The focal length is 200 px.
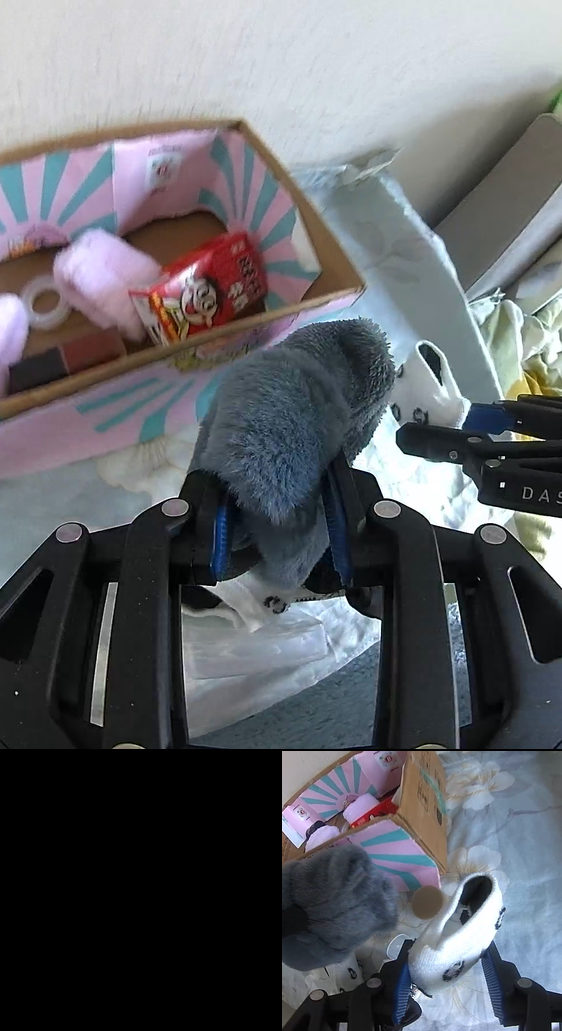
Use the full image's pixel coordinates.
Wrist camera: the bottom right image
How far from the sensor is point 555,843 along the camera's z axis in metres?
0.161

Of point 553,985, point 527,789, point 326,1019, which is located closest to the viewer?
point 326,1019

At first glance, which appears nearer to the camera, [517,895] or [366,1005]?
[366,1005]

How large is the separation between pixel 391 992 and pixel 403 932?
0.419 ft

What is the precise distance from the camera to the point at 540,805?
0.592ft

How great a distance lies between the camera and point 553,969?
12.9 cm

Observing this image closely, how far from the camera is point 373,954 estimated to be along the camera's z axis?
0.198 meters

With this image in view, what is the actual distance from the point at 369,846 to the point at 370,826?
0.072 ft

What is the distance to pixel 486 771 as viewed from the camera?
0.226 m

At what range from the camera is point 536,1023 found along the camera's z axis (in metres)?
0.045

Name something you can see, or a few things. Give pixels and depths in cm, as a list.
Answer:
- white sock (464, 934): 9.2 cm

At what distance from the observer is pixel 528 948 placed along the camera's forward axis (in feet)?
0.481

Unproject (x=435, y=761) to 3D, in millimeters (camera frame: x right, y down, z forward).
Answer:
(12, -166, 211)

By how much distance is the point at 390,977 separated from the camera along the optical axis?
0.265ft

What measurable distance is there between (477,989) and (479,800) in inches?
8.39

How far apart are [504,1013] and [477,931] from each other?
0.149ft

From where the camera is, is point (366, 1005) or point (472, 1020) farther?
point (472, 1020)

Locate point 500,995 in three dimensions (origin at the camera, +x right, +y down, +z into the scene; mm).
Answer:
(31, 43, 67)
